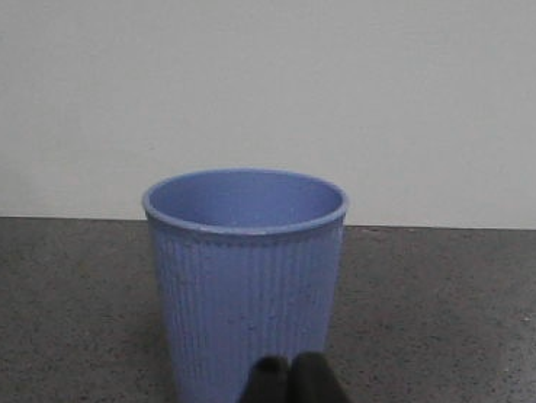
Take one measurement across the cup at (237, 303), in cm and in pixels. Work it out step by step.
Actual size ≈ 6.7 cm
Endpoints: (164, 317), (334, 287)
Size in pixels = sqrt((334 - 164)^2 + (317 - 287)^2) = 173 px
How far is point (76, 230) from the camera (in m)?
0.55
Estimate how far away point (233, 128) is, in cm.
54.9
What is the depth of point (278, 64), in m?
0.53
